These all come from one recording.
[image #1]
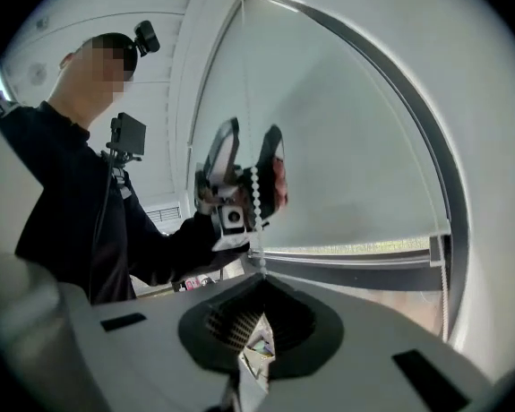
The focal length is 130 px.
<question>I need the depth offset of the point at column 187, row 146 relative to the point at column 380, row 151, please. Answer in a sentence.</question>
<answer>Along the optical axis, the point at column 187, row 146 lies beyond the point at column 380, row 151 by 156.6 cm.</answer>
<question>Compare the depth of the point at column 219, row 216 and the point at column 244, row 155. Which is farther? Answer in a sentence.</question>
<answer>For the point at column 219, row 216 versus the point at column 244, row 155, the deeper object is the point at column 244, row 155.</answer>
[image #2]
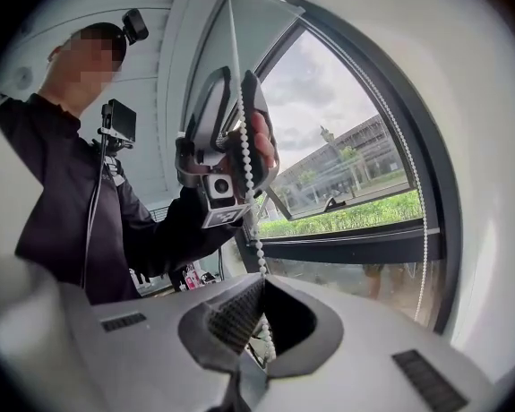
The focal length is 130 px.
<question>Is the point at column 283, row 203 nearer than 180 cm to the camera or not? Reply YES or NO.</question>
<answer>YES</answer>
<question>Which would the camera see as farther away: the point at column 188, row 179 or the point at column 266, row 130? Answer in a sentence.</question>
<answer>Given the point at column 188, row 179 and the point at column 266, row 130, the farther one from the lens is the point at column 188, row 179.</answer>
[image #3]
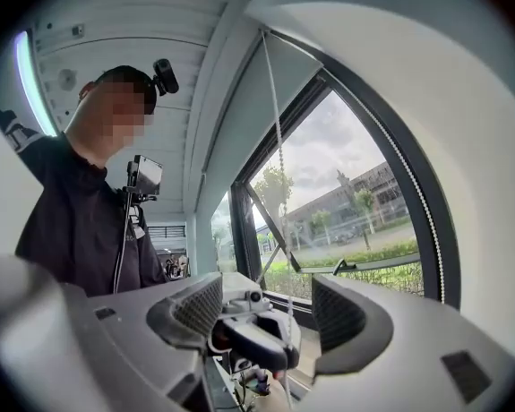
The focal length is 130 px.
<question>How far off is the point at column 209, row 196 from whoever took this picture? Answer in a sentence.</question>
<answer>In camera coordinates, the point at column 209, row 196 has a depth of 155.0 cm.</answer>
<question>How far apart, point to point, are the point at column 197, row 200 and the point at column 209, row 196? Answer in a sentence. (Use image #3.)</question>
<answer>The real-world distance between the point at column 197, row 200 and the point at column 209, row 196 is approximately 133.4 cm.</answer>
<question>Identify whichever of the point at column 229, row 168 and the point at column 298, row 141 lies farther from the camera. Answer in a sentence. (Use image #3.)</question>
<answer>Depth comparison of the point at column 229, row 168 and the point at column 298, row 141: the farther is the point at column 229, row 168.</answer>
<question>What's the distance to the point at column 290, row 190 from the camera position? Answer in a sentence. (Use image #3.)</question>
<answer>The image puts the point at column 290, row 190 at a depth of 72.2 cm.</answer>
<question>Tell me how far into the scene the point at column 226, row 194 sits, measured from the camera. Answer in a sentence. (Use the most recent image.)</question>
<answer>The z-distance from the camera to the point at column 226, row 194 is 103.6 cm.</answer>
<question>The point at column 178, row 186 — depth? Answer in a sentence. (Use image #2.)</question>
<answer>The point at column 178, row 186 is at a depth of 299.2 cm.</answer>
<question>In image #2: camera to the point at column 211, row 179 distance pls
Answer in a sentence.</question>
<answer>The point at column 211, row 179 appears at a camera distance of 15.1 cm.</answer>
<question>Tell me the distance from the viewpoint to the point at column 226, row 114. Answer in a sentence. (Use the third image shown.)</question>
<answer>The image puts the point at column 226, row 114 at a depth of 111.2 cm.</answer>
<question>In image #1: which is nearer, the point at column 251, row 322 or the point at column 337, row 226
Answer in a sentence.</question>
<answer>Of the two, the point at column 251, row 322 and the point at column 337, row 226, the one nearest the camera is the point at column 251, row 322.</answer>
